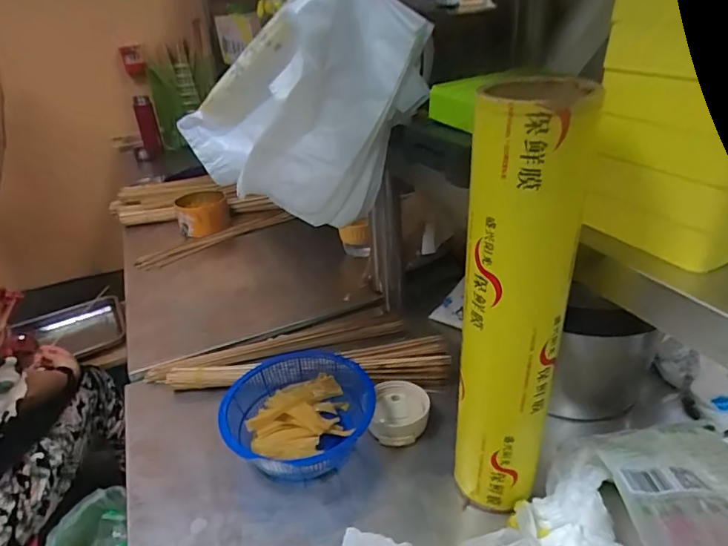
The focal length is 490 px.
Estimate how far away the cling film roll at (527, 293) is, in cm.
44.0
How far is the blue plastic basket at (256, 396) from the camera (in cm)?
60.5
